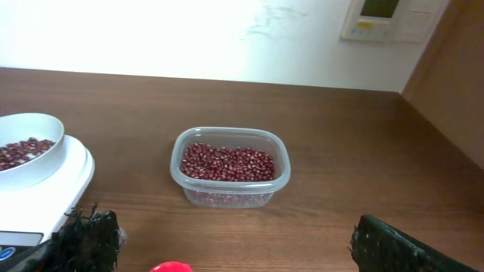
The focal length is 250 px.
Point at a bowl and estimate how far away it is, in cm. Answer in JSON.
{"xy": [212, 193], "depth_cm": 32.4}
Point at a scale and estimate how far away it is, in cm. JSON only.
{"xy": [35, 205], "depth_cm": 30.6}
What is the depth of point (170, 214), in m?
0.344
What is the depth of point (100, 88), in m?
0.586
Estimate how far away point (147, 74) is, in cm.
65.9
